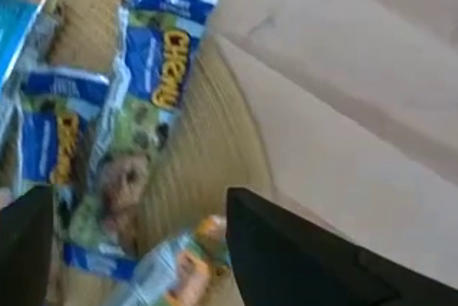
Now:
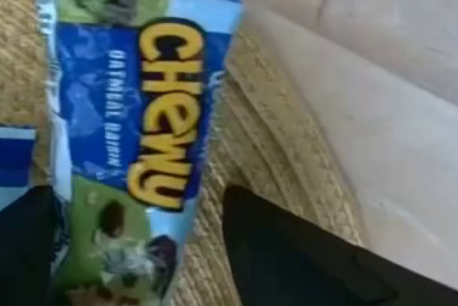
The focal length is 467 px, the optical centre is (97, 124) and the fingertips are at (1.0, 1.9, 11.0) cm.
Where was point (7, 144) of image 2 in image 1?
[94, 84]
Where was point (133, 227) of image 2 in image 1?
[150, 120]
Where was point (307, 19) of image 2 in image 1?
[240, 43]
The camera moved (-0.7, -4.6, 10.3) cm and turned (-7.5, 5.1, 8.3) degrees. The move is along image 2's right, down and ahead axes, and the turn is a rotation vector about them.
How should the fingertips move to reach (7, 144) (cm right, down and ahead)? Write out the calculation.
Match in image 1: (94, 84)
Lens distortion: small
With the camera's turn undone = (94, 84) rotated by (7.5, -5.1, -8.3) degrees = (41, 25)
Parallax in y = 25 − 144 = -119 px
Pixels from centre = 25 − 124 = -99 px
Depth = (focal length × move down − pixels from centre × move ahead) / parallax = (467 × (-4.6) − (-99) × 10.3) / (-119) = (-2148.2 − (-1019.7)) / (-119) = -1128.5 / (-119) = 9.5 cm
Right of the camera = (x − centre x) × depth / focal length = (7 − 97) × 9.5 / 467 = -1.8 cm
Down from the camera = (y − centre y) × depth / focal length = (144 − 124) × 9.5 / 467 = 0.4 cm
From the fingertips = (right, down, depth) − fingertips = (-1.8, 0.4, 9.5) − (1.0, 1.9, 11.0) = (-2.8, -1.5, -1.5) cm
Between the fingers? no
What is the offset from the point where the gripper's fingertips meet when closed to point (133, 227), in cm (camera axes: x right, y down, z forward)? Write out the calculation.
Match in image 1: (150, 120)
Lens distortion: small
With the camera's turn undone = (150, 120) rotated by (7.5, -5.1, -8.3) degrees = (103, 54)
Parallax in y = 54 − 227 = -173 px
Pixels from centre = 54 − 124 = -70 px
Depth = (focal length × move down − pixels from centre × move ahead) / parallax = (467 × (-4.6) − (-70) × 10.3) / (-173) = (-2148.2 − (-721)) / (-173) = -1427.2 / (-173) = 8.2 cm
Right of the camera = (x − centre x) × depth / focal length = (133 − 97) × 8.2 / 467 = 0.6 cm
Down from the camera = (y − centre y) × depth / focal length = (227 − 124) × 8.2 / 467 = 1.8 cm
From the fingertips = (right, down, depth) − fingertips = (0.6, 1.8, 8.2) − (1.0, 1.9, 11.0) = (-0.4, -0.1, -2.8) cm
Between the fingers? yes
